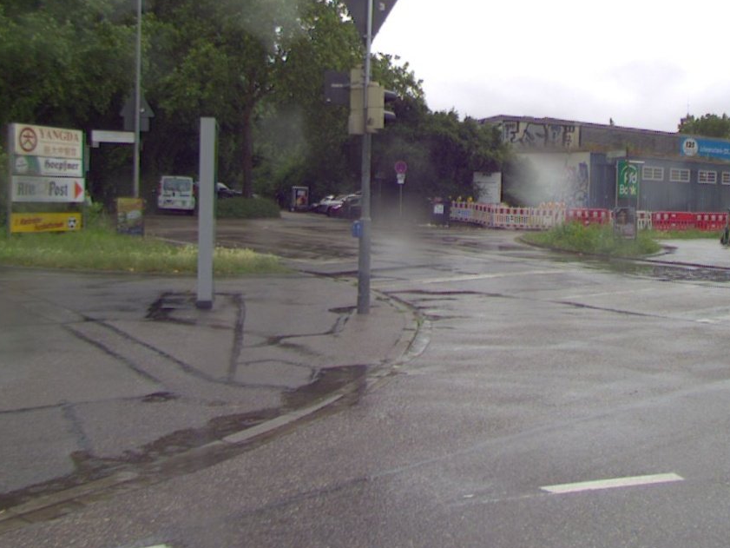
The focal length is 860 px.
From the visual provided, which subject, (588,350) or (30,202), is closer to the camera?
(588,350)

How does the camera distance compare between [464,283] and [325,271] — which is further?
[325,271]

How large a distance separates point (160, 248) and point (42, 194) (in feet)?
11.2

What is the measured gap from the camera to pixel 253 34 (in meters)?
40.5

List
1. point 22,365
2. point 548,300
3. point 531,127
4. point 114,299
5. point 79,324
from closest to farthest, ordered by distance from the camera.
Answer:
point 22,365
point 79,324
point 114,299
point 548,300
point 531,127

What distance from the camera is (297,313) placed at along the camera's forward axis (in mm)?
11294

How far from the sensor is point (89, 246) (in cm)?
1842

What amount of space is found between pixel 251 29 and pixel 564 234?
74.2 feet

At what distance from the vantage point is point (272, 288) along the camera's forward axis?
45.0 feet

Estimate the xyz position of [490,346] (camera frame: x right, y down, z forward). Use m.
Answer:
(1.39, 0.76, 9.45)

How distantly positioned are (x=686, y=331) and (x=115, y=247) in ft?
38.6

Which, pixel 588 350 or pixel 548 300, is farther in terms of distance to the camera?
pixel 548 300

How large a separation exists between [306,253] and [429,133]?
2410cm

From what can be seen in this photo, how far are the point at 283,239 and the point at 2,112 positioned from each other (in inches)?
820

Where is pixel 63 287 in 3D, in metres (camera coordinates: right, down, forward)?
(-4.46, 0.18, 13.22)

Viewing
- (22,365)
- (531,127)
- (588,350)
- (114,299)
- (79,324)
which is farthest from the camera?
(531,127)

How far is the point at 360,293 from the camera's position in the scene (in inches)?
543

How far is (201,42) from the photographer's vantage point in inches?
1650

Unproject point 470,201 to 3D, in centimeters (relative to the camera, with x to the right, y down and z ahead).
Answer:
(553, -363, 4437)

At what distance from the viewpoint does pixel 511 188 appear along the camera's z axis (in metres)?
46.2

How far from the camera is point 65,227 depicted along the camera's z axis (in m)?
20.7

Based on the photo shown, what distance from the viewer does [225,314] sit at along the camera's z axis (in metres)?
11.0

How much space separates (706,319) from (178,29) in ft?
123
